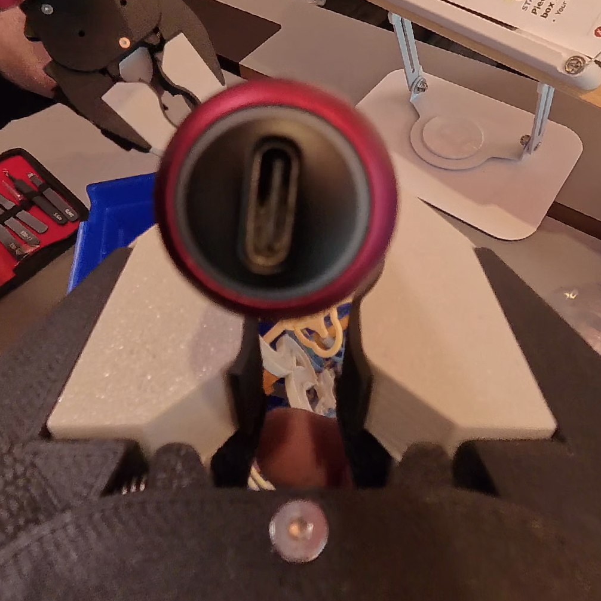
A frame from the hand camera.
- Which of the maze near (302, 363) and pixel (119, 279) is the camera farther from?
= maze near (302, 363)
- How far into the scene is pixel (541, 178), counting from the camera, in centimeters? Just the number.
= 45
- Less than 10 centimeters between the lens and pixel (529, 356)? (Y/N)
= Y.
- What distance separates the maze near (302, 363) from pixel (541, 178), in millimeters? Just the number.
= 336
